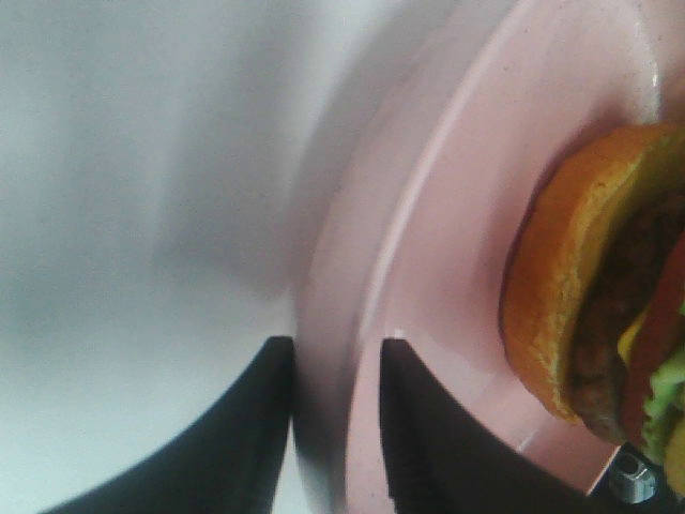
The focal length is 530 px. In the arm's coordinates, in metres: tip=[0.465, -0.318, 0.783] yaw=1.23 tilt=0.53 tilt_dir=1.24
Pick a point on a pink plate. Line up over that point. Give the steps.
Pink plate: at (450, 214)
Where the gripper would land: (302, 335)
Offset right in the image: about 0.044 m
Offset up in the image: about 0.027 m
Image right, in the arm's axes = (cos(yaw), sin(yaw)) = (cos(1.23), sin(1.23)) = (0.334, 0.942)
Image up, in the arm's axes = (-sin(yaw), cos(yaw)) = (-0.942, 0.334)
Move = offset right * image right + offset up * image up = 0.044 * (0.334, 0.942) + 0.027 * (-0.942, 0.334) = (-0.011, 0.050) m
Target = tip + move = (0.465, -0.318) + (-0.011, 0.050) = (0.454, -0.268) m
Length of the move = sqrt((-0.011)^2 + 0.050^2) = 0.051 m
Lined up before moving (within 0.02 m)? 0.051 >= 0.02, so no
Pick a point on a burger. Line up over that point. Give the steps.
Burger: at (599, 311)
Where the gripper would land: (302, 335)
Offset right in the image: about 0.073 m
Offset up in the image: about 0.004 m
Image right, in the arm's axes = (cos(yaw), sin(yaw)) = (cos(1.23), sin(1.23)) = (0.334, 0.942)
Image up, in the arm's axes = (-sin(yaw), cos(yaw)) = (-0.942, 0.334)
Move = offset right * image right + offset up * image up = 0.073 * (0.334, 0.942) + 0.004 * (-0.942, 0.334) = (0.021, 0.070) m
Target = tip + move = (0.465, -0.318) + (0.021, 0.070) = (0.486, -0.248) m
Length of the move = sqrt(0.021^2 + 0.070^2) = 0.073 m
Lined up before moving (within 0.02 m)? 0.073 >= 0.02, so no
